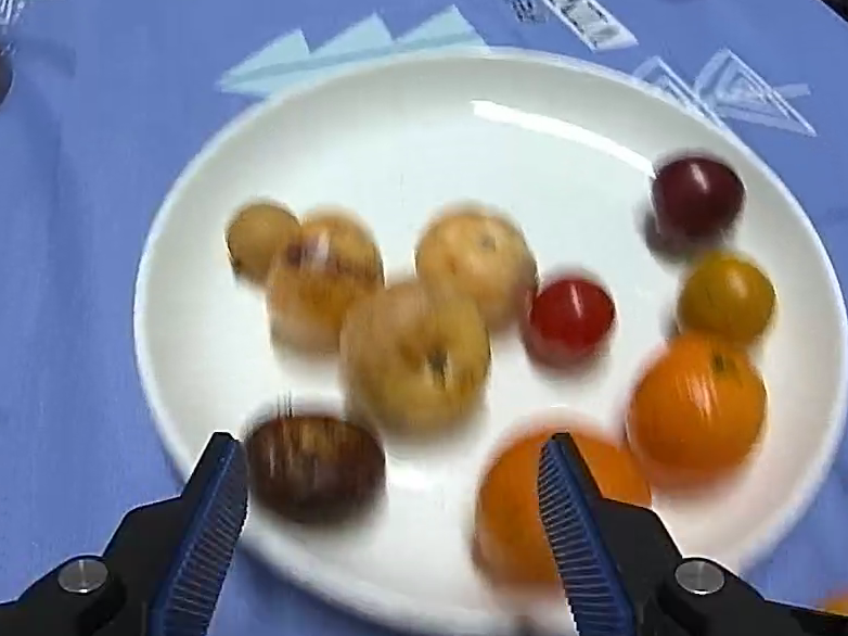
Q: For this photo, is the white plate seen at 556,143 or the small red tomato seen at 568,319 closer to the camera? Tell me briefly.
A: The nearer one is the small red tomato.
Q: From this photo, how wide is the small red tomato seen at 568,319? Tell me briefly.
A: Close to 0.028 meters.
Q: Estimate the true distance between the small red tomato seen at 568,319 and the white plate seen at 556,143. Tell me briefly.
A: About 0.120 meters, straight-line.
